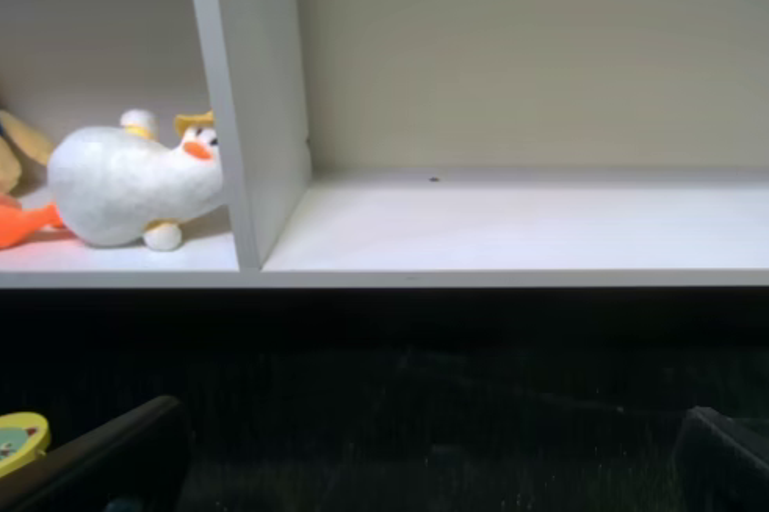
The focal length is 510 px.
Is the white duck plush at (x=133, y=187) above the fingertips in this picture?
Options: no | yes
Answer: yes
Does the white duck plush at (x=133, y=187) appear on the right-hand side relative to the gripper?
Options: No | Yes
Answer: No
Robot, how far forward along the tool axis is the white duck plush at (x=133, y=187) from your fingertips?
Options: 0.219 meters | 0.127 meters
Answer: 0.219 meters
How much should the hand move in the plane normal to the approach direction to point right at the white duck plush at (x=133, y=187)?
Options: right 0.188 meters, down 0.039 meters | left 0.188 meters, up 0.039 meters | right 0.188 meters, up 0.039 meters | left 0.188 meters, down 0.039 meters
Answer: left 0.188 meters, down 0.039 meters
